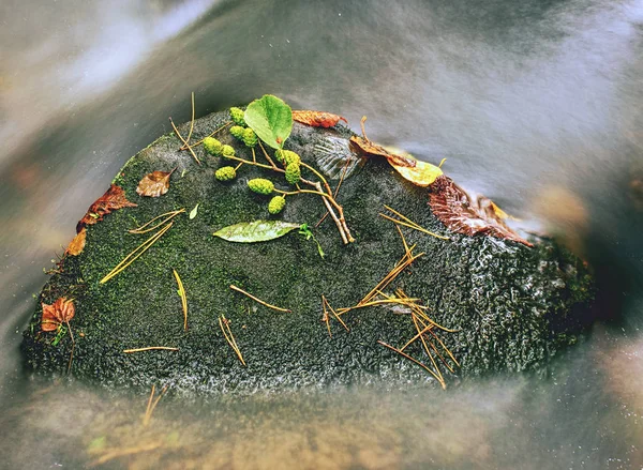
[request] What's the overall length of the brown leaf located at x=467, y=212?
[reply] Around 81 millimeters
[request] The dark stone — how long is it?
[reply] Around 358 millimeters
[request] What would a ruler say the scattered pine needle located at x=135, y=254 is, lengthwise?
[reply] Around 65 millimeters
